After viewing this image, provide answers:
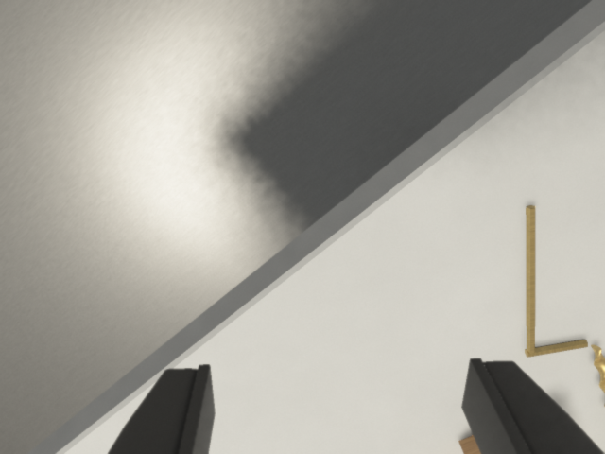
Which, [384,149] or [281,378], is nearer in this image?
[281,378]

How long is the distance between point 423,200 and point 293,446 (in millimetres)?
138

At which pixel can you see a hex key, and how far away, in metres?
(531, 294), 0.216 metres

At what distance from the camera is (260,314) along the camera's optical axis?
8.60 inches

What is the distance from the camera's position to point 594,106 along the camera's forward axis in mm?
190

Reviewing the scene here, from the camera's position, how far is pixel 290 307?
0.22 meters

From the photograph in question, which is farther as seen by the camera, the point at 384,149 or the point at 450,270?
the point at 384,149

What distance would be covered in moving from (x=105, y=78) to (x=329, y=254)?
663 millimetres

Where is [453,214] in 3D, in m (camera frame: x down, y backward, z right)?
(-0.005, -0.204, 0.061)

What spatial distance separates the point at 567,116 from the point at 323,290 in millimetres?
117

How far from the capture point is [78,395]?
96.9 centimetres

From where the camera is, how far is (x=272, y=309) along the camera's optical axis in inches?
8.57

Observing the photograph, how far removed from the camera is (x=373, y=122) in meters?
0.79

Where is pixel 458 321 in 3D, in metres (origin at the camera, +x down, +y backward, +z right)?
(0.042, -0.224, 0.069)

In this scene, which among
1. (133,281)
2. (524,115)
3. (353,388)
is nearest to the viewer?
(524,115)

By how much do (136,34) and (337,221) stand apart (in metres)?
0.64

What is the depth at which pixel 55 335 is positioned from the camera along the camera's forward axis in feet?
3.00

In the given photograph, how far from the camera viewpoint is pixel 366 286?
0.21m
